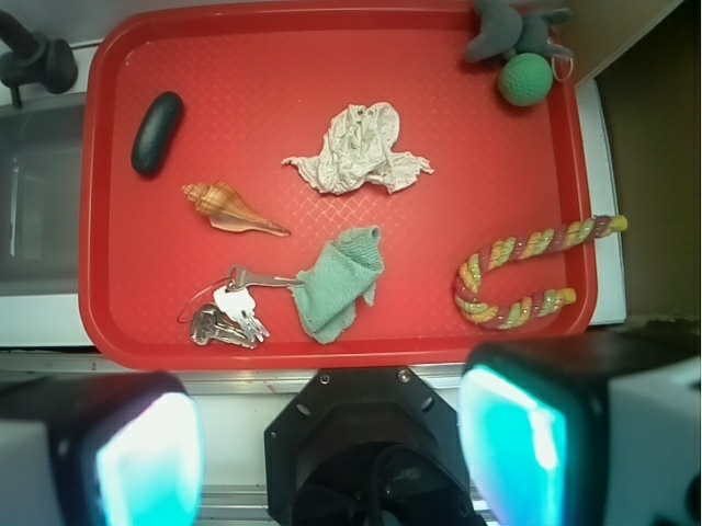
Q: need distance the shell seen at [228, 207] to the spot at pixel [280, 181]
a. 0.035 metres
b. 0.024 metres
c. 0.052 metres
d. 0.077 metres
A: c
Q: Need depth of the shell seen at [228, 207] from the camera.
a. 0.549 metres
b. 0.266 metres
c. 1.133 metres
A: b
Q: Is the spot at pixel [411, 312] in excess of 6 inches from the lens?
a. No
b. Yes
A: b
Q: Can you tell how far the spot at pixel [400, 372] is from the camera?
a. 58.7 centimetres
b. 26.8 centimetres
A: b
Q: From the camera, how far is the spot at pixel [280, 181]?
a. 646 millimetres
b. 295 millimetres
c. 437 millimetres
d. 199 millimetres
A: b
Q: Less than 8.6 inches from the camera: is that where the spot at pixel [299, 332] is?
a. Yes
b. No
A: b
